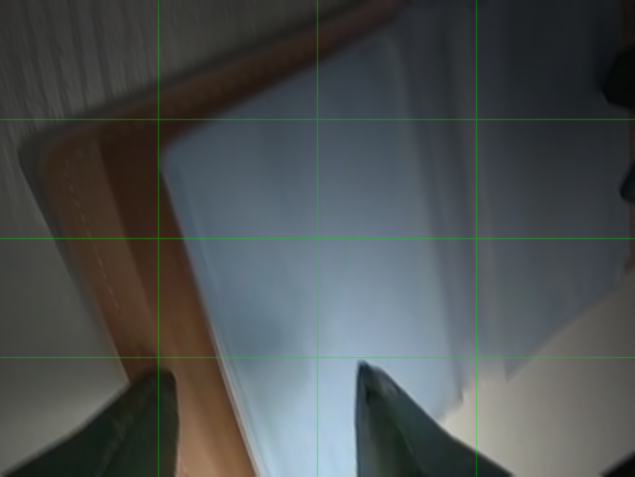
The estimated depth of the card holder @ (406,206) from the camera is 167 mm.
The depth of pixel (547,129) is 191 mm.
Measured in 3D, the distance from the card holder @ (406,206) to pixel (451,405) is 59 mm.
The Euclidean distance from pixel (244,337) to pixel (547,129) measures 92 mm.
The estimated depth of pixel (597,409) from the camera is 260 mm.
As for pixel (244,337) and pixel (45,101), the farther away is pixel (244,337).
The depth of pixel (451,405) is 197 mm.
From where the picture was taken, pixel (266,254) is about 146 mm away.
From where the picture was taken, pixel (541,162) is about 192 mm away.
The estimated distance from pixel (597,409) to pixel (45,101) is 207 mm.
